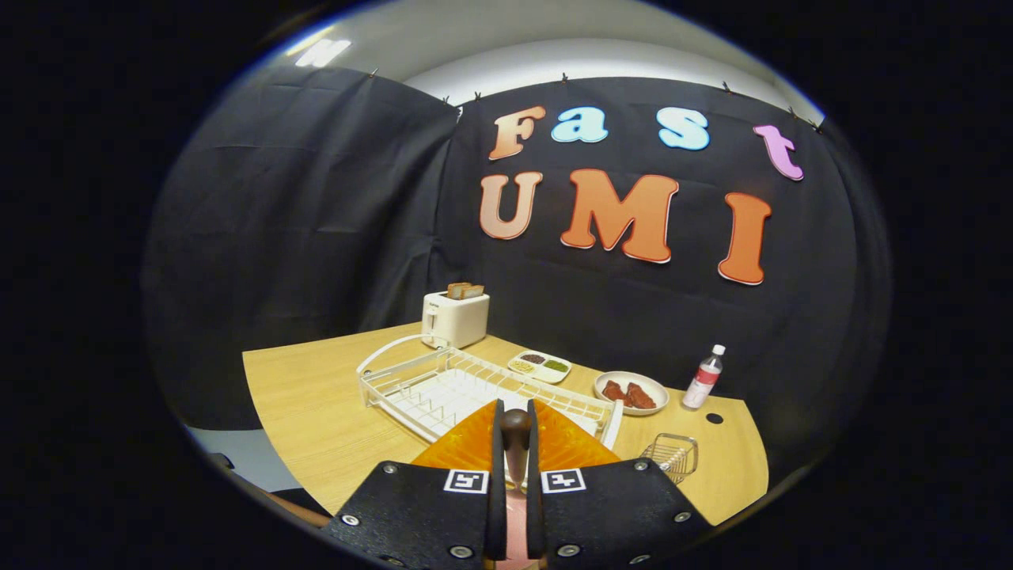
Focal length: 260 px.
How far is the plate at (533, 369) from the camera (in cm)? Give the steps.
Physical size ≈ 14.7 cm
Opposite edges: (513, 357), (567, 374)
Size in pixels = √((567 − 513)² + (374 − 357)²) = 57 px
Distance from the camera = focal length × physical size / size in pixels = 260 × 14.7 / 57 = 67.1 cm
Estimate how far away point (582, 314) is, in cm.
78.0
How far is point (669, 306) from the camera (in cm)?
62.9
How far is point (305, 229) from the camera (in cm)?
67.3
